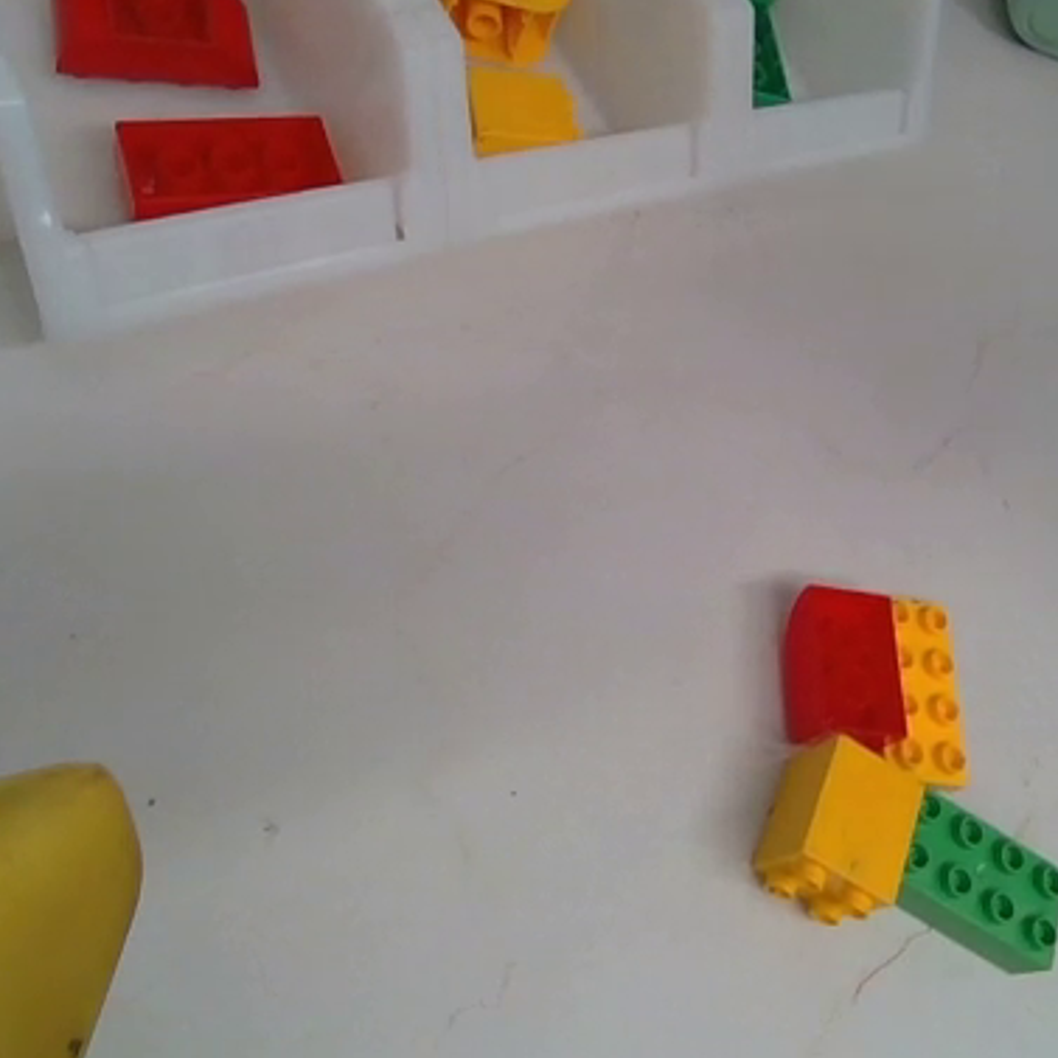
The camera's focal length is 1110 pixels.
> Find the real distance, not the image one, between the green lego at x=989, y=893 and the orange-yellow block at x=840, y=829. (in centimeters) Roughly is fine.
6 cm
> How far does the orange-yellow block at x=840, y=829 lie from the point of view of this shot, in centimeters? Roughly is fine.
31 cm
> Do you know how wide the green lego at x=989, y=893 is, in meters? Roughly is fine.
0.03 m
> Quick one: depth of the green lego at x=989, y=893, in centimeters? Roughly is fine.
33 cm
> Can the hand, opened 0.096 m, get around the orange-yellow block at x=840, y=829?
yes
